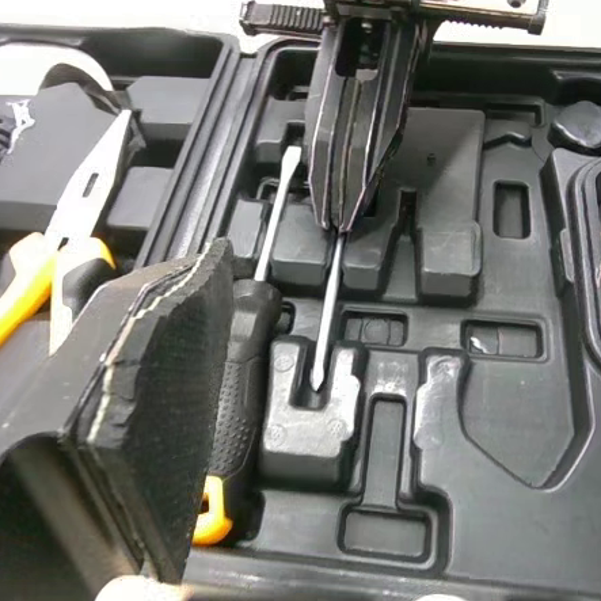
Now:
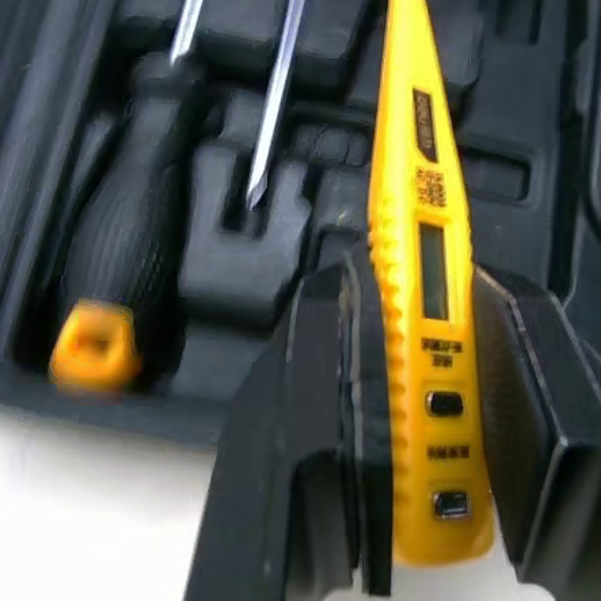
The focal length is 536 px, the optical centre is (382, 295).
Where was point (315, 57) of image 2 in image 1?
[357, 270]
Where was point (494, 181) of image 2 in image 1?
[512, 344]
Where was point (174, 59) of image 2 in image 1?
[255, 282]
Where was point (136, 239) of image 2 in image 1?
[228, 417]
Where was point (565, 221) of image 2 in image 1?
[576, 369]
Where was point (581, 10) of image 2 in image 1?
[556, 210]
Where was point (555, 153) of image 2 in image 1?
[558, 317]
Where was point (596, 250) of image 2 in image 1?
out of view
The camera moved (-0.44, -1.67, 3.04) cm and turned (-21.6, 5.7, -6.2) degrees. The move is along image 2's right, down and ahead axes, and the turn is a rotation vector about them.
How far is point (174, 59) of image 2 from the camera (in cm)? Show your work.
In image 1: (255, 282)
Lens distortion: small
Corrected for the turn = (255, 282) rotated by (21.6, -5.7, 6.2) degrees = (196, 45)
Shift in x = 196 − 174 = 22 px
Pixels from centre = 196 − 382 = -186 px
Depth = (focal length × move right − pixels from centre × move ahead) / shift = (536 × (-0.44) − (-186) × 3.04) / 22 = (-235.84 − (-565.44)) / 22 = 329.6 / 22 = 15.0 cm
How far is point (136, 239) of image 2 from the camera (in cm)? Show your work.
In image 1: (228, 417)
Lens distortion: small
Corrected for the turn = (228, 417) rotated by (21.6, -5.7, 6.2) degrees = (168, 192)
Shift in y = 192 − 239 = -47 px
Pixels from centre = 192 − 295 = -103 px
Depth = (focal length × move down − pixels from centre × move ahead) / shift = (536 × (-1.67) − (-103) × 3.04) / (-47) = (-895.12 − (-313.12)) / (-47) = -582 / (-47) = 12.4 cm
